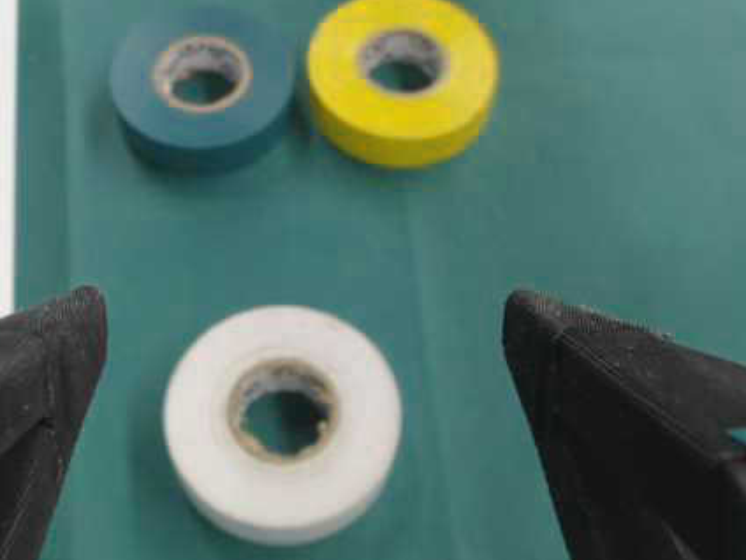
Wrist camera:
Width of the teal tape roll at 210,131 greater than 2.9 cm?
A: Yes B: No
A: Yes
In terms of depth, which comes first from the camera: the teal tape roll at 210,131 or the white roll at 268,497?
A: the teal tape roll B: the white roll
B: the white roll
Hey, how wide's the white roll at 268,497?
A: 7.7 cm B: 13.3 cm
A: 7.7 cm
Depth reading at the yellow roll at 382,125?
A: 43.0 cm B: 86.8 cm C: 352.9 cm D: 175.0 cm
A: 43.0 cm
